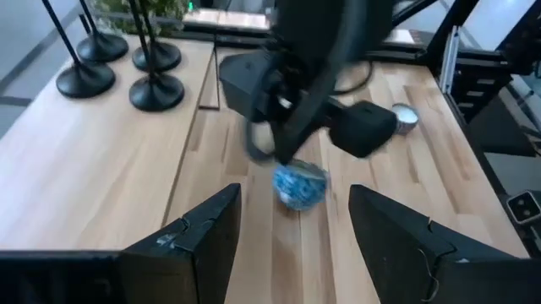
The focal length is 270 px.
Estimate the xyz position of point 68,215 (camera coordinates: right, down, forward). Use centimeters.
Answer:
(-19.2, 5.8, 25.6)

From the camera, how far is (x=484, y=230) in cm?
45.3

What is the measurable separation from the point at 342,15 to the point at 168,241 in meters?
0.152

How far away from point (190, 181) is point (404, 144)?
1.397ft

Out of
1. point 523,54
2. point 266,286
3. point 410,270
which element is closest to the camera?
point 410,270

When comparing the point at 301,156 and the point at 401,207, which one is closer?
the point at 401,207

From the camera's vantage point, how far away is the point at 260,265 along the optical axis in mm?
389

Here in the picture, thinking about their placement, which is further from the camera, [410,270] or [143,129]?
[143,129]

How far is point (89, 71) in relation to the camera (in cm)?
35.7

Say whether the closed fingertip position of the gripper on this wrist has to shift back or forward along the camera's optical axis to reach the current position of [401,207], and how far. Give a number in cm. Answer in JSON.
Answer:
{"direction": "back", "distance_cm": 2.6}

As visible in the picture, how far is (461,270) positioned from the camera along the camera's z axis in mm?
52

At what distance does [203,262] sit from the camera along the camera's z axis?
0.064m

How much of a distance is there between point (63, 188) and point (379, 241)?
12.07 inches

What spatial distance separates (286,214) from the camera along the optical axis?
44.2 centimetres

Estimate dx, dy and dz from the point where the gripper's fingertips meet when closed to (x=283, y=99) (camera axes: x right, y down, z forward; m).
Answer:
(-0.001, -0.063, 0.108)

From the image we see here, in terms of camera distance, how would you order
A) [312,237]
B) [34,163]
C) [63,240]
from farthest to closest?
1. [312,237]
2. [34,163]
3. [63,240]

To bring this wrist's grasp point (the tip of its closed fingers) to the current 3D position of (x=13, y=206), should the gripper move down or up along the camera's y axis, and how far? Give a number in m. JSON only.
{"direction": "down", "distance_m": 0.030}

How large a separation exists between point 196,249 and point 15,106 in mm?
2183

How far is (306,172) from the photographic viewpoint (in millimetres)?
291

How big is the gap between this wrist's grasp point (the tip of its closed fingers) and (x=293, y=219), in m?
0.339

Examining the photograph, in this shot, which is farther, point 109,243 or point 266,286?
point 266,286

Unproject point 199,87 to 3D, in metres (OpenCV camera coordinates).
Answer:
(-0.102, -0.095, 0.385)

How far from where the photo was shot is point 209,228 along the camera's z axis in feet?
0.228

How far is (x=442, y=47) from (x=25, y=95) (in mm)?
2189

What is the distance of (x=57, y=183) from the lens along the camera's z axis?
275 millimetres

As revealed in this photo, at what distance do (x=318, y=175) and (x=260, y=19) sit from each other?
67.1 centimetres

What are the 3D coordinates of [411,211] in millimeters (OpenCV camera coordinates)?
(41, 17, 80)
